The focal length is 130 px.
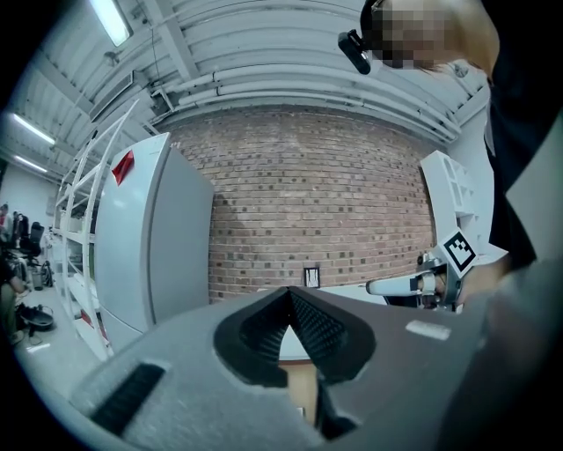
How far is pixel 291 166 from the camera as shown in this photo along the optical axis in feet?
3.497

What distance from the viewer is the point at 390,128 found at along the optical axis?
1.199m

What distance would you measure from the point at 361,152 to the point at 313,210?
0.796 m

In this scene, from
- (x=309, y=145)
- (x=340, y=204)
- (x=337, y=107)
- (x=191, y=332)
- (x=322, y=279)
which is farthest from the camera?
(x=337, y=107)

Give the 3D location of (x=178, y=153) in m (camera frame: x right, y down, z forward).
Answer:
(-0.541, -0.345, 0.516)

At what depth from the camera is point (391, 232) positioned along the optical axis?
98.7cm

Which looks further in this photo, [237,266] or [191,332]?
[237,266]

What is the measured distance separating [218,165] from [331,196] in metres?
1.019

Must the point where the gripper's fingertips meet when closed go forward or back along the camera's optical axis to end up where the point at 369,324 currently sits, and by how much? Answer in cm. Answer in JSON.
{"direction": "back", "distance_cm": 6.6}

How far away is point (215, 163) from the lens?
42.08 inches

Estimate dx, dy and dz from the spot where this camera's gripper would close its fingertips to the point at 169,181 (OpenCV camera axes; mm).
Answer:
(-551, -242, 379)

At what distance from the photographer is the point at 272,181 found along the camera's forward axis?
104.1 cm

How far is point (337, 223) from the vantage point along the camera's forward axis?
0.993 meters

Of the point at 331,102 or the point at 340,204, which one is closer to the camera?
the point at 340,204

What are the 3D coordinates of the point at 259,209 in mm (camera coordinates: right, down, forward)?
(-204, -100, 1003)

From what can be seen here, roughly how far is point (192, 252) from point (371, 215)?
52.93 inches

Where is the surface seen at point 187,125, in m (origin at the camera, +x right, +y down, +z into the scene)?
(-1.178, -1.166, 1.170)

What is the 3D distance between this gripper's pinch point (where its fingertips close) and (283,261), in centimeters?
86.4

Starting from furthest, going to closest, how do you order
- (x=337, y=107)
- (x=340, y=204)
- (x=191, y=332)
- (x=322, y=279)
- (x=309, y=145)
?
(x=337, y=107) → (x=309, y=145) → (x=340, y=204) → (x=322, y=279) → (x=191, y=332)

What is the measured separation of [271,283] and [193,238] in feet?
1.987

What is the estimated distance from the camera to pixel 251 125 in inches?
45.12

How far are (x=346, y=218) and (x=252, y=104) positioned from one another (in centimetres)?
159.0

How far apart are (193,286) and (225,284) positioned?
0.279 meters

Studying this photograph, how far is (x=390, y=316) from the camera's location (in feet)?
0.151

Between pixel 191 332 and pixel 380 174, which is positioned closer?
pixel 191 332

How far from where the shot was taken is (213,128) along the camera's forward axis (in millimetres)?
1147

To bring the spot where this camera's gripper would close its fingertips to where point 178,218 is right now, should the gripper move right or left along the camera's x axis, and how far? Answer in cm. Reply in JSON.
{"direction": "left", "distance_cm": 55.4}
